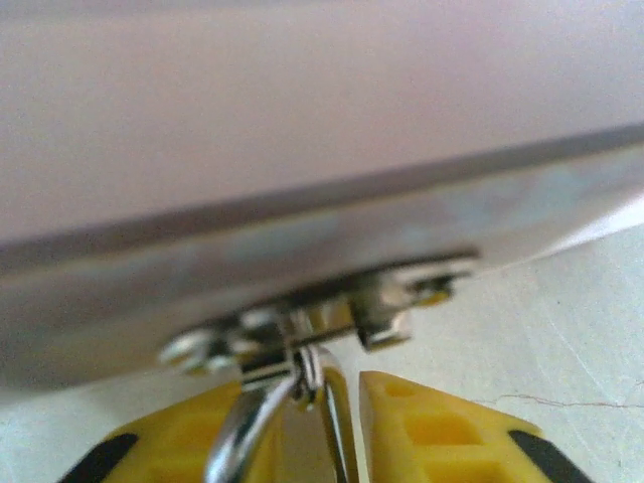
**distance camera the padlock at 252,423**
0.067 m

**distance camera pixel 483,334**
0.110 m

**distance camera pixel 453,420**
0.071 m

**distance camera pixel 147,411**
0.089 m

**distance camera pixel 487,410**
0.071 m

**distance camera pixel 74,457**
0.084 m

